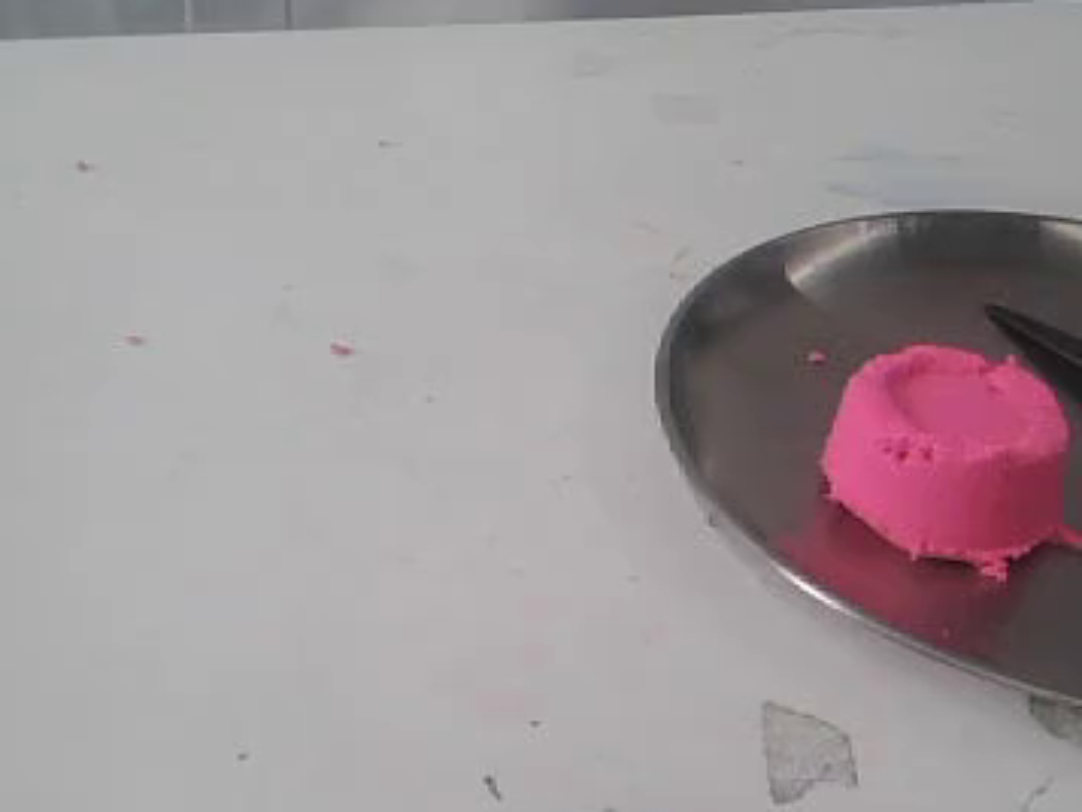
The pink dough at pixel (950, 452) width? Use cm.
6.4 centimetres
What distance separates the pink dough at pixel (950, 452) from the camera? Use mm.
378 millimetres
